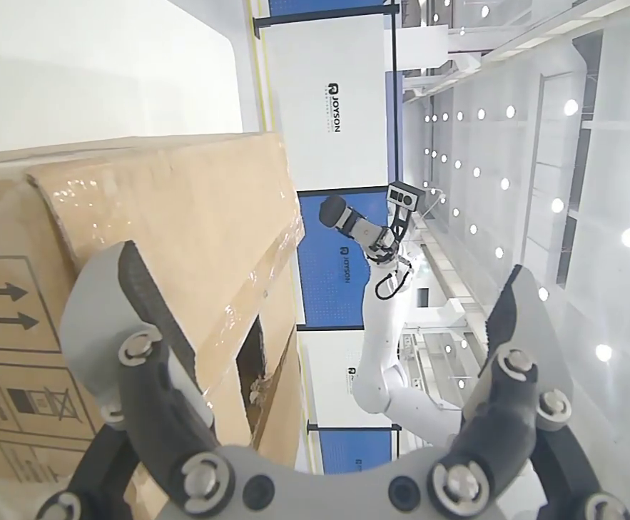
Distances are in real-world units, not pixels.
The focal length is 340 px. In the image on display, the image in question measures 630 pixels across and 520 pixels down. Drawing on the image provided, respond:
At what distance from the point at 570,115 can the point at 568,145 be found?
1.278ft

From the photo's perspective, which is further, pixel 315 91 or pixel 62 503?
pixel 315 91

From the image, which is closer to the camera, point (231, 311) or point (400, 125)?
point (231, 311)

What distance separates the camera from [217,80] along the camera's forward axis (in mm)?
582

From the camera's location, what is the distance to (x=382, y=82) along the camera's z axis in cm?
269.3

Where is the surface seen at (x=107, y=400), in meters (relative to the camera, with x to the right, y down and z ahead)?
(-0.051, 0.035, 0.086)

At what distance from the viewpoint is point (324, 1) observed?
253.3cm

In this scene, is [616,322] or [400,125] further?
[616,322]

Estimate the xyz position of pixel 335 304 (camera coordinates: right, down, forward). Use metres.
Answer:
(0.216, 0.467, 3.560)

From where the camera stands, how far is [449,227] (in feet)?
22.747

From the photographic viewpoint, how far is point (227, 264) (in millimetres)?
199

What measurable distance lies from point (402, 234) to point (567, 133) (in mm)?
4995

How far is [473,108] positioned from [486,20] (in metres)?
1.430

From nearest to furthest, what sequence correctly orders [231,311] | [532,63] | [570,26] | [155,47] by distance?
[231,311] → [155,47] → [570,26] → [532,63]

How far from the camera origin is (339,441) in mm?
4060

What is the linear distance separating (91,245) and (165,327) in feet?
0.121

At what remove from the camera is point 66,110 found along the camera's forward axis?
275mm

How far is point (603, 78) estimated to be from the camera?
11.871 feet

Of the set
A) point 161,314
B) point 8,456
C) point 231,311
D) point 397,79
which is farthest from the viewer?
point 397,79

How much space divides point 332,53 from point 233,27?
797 mm

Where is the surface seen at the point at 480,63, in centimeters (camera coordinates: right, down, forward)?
(252.2, -301.0, 490.2)

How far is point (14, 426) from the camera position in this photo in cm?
12.5

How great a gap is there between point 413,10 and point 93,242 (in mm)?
7016
